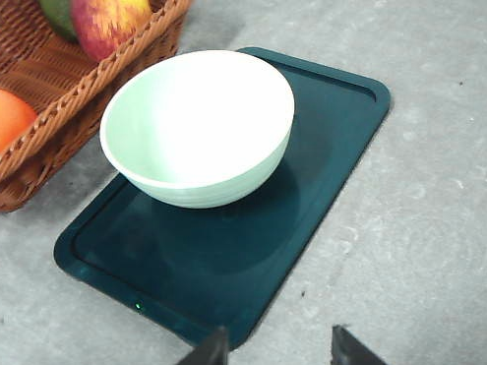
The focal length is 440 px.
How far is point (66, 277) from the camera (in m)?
0.32
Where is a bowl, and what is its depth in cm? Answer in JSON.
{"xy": [196, 130], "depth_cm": 35.9}
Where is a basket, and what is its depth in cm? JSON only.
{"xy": [10, 49], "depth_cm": 43.2}
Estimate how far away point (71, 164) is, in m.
0.38
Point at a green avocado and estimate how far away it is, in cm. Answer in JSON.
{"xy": [56, 17], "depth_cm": 42.0}
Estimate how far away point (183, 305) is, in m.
0.29
